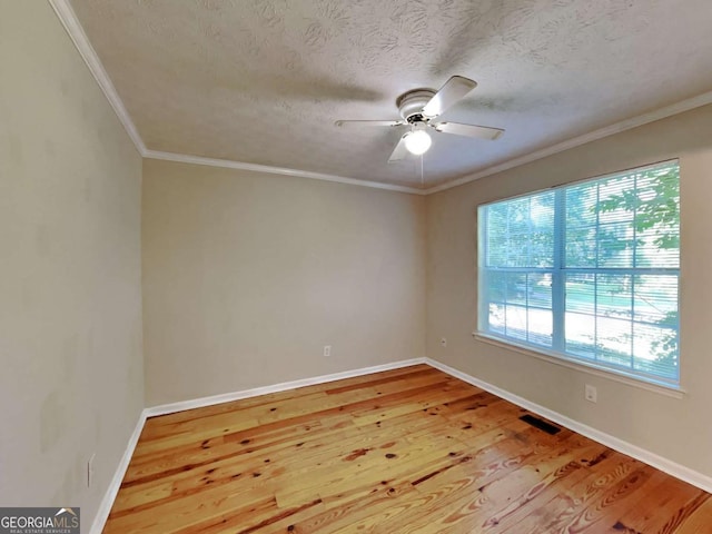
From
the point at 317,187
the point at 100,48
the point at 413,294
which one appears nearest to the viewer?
the point at 100,48

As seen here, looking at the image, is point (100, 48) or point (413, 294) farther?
point (413, 294)

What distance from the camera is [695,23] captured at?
1.25 metres

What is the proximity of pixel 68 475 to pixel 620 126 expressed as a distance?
372 centimetres

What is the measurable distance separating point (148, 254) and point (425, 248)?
124 inches

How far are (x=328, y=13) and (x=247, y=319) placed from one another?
8.53 ft

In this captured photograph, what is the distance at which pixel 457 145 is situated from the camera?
2545mm

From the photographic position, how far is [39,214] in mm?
1030

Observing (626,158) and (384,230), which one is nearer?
(626,158)

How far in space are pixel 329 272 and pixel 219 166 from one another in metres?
1.56

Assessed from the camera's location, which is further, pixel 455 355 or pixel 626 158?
pixel 455 355

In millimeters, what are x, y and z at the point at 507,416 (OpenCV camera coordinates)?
(1351, 1331, 2621)

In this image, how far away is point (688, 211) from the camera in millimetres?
1858

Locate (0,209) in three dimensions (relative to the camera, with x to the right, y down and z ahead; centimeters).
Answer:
(-102, -16, 85)

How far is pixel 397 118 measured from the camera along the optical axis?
6.73 feet

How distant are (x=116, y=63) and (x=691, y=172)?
3.36 m

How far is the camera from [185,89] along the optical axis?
1.72 metres

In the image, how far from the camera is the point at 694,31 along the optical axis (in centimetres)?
129

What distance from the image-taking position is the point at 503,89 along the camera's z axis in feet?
5.68

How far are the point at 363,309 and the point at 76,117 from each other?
9.64ft

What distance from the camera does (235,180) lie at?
2941 millimetres

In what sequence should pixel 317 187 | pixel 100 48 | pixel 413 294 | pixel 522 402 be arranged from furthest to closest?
pixel 413 294
pixel 317 187
pixel 522 402
pixel 100 48

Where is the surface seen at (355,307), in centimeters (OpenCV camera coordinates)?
(-1, 50, 359)
